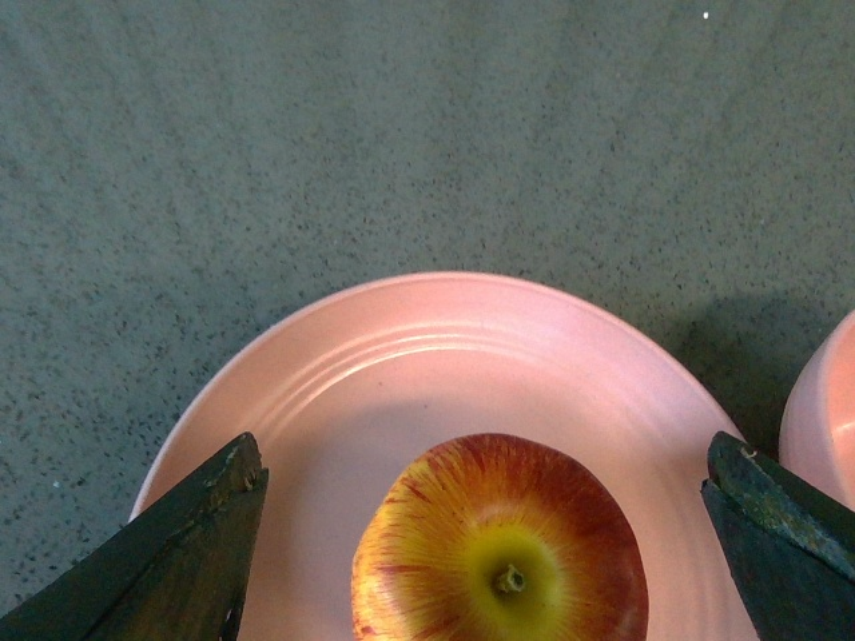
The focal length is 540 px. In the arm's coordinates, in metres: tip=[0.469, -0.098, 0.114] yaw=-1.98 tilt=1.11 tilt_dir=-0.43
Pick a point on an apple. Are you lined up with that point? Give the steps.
Apple: at (501, 546)
Where the gripper would land if it went straight down: (456, 484)
Offset right in the picture ~ 0.010 m
Offset up in the picture ~ -0.013 m
Picture right, in the arm's axes = (cos(yaw), sin(yaw)) = (cos(-1.98), sin(-1.98)) = (-0.398, -0.917)
Picture up, in the arm's axes = (-sin(yaw), cos(yaw)) = (0.917, -0.398)
Move = offset right * picture right + offset up * picture up = 0.010 * (-0.398, -0.917) + (-0.013) * (0.917, -0.398) = (-0.016, -0.004) m
Target = tip + move = (0.469, -0.098) + (-0.016, -0.004) = (0.453, -0.102) m
Distance to move = sqrt((-0.016)**2 + (-0.004)**2) = 0.016 m
Lined up (within 0.02 m)? 0.016 < 0.02, so yes
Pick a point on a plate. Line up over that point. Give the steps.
Plate: at (401, 362)
Where the gripper would land if it went straight down: (456, 484)
Offset right in the picture ~ -0.014 m
Offset up in the picture ~ 0.065 m
Picture right, in the arm's axes = (cos(yaw), sin(yaw)) = (cos(-1.98), sin(-1.98)) = (-0.398, -0.917)
Picture up, in the arm's axes = (-sin(yaw), cos(yaw)) = (0.917, -0.398)
Move = offset right * picture right + offset up * picture up = -0.014 * (-0.398, -0.917) + 0.065 * (0.917, -0.398) = (0.065, -0.013) m
Target = tip + move = (0.469, -0.098) + (0.065, -0.013) = (0.534, -0.111) m
Distance to move = sqrt(0.065**2 + (-0.013)**2) = 0.066 m
Lined up already (within 0.02 m)? 0.066 >= 0.02, so no
